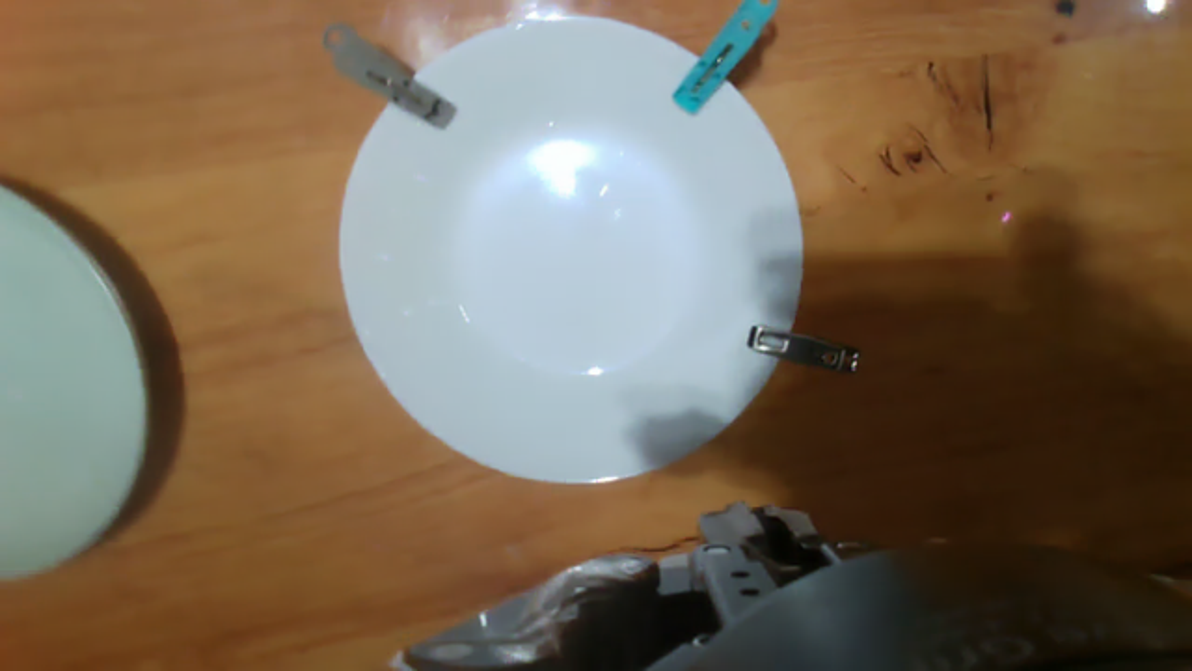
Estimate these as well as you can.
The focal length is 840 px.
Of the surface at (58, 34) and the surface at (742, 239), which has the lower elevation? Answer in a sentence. The surface at (58, 34) is lower.
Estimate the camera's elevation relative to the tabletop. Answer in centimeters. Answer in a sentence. The camera is at 40.5 cm.
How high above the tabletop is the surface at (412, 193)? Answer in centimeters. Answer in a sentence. Its height is 2.2 cm.
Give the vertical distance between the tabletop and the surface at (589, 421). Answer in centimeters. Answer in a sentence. Its height is 1.8 cm.
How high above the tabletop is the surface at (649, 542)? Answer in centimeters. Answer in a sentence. Its height is 0.0 cm.
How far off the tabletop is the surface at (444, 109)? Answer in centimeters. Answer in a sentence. It's 2.8 cm up.
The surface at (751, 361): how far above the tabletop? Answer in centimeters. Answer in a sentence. Its height is 2.9 cm.
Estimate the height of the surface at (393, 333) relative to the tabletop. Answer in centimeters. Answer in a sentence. It's 2.8 cm up.
